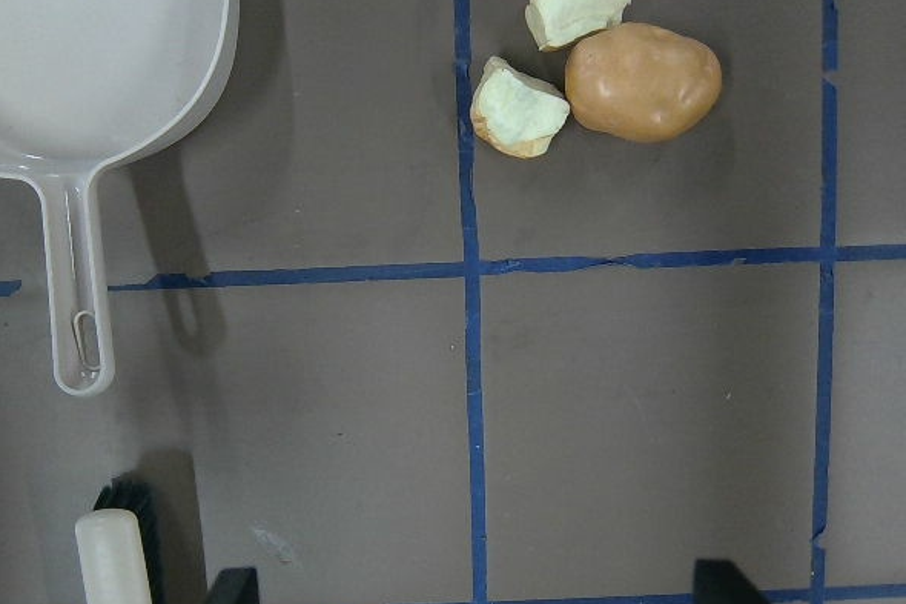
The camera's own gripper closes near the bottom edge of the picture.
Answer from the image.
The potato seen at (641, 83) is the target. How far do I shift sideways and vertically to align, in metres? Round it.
0.12 m right / 0.17 m up
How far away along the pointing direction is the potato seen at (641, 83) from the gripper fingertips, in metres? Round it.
about 0.29 m
